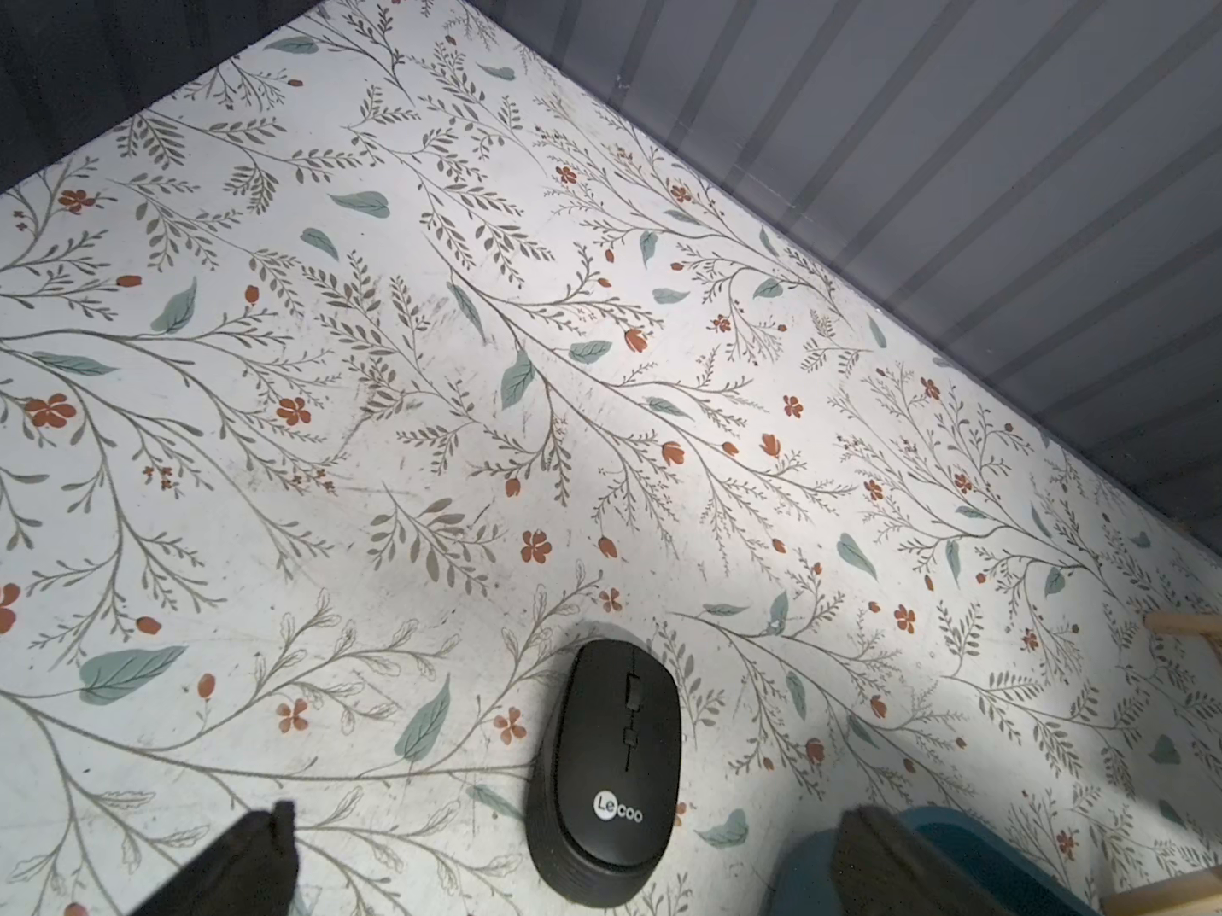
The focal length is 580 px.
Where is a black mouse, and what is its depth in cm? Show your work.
Position in the image: (599, 813)
Edges: (537, 756), (677, 791)
Size in pixels = √((677 − 537)² + (791 − 756)²) = 144 px
Actual size ≈ 5.9 cm
Depth = focal length × actual size ÷ size in pixels = 580 × 5.9 ÷ 144 = 23.8 cm
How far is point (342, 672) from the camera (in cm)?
23.6
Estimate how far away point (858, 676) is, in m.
0.32
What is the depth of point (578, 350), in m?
0.34
